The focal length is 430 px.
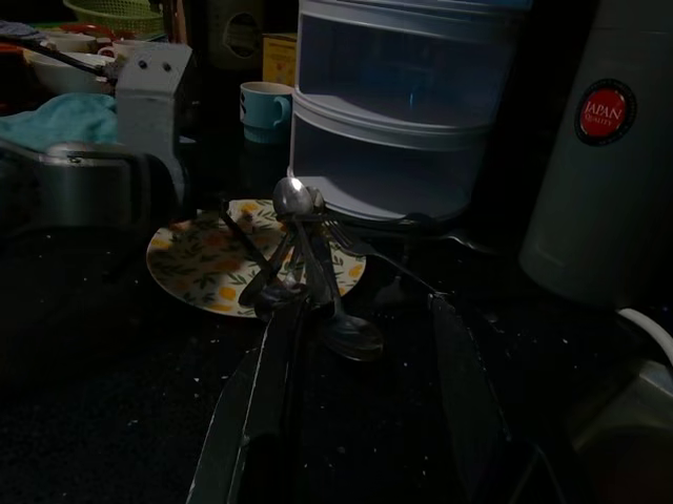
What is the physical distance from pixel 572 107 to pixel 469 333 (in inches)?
12.93

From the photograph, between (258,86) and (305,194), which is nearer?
(305,194)

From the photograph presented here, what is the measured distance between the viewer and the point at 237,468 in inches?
2.40

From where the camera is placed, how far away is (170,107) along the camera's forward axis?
0.895 feet

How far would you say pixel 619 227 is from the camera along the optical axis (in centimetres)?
33.4

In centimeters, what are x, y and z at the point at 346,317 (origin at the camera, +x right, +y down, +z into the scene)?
(0.4, 5.4, 30.0)

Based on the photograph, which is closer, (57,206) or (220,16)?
(57,206)

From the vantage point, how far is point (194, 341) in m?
0.280

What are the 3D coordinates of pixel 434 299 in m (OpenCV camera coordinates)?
(0.024, 0.015, 0.106)

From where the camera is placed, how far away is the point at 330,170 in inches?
19.41

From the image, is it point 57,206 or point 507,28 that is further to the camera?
point 507,28

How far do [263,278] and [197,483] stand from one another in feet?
0.931

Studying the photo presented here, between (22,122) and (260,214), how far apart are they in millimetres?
368

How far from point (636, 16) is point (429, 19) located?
149 millimetres

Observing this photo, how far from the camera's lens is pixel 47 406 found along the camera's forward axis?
224 millimetres

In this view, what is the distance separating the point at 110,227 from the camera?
0.828 ft

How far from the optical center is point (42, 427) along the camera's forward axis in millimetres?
214
